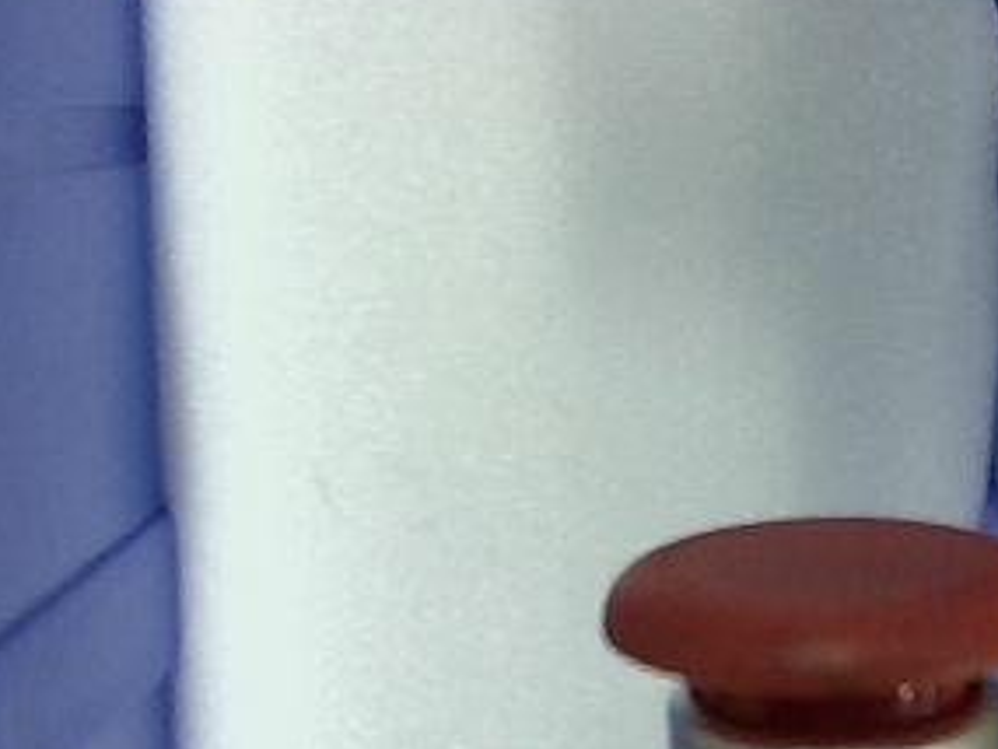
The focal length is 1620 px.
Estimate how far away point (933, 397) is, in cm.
31.4
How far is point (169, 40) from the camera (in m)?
0.300
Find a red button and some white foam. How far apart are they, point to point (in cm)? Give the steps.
Red button: at (821, 631), depth: about 15.1 cm
White foam: at (579, 229), depth: about 30.8 cm
Difference across the image: about 6.1 cm
Depth difference = 30.8 - 15.1 = 15.7 cm
Distance = sqrt(difference across the image^2 + depth difference^2) = sqrt(6.1^2 + 15.7^2) = 16.8 cm
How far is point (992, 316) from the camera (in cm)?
31.2
